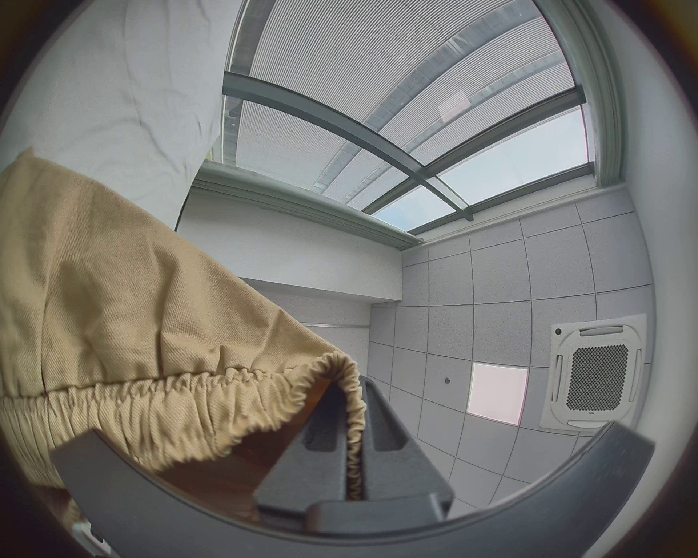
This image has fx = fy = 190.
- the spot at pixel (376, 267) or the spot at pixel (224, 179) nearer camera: The spot at pixel (224, 179)
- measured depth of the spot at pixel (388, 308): 3.0 metres
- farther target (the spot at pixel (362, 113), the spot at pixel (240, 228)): The spot at pixel (240, 228)
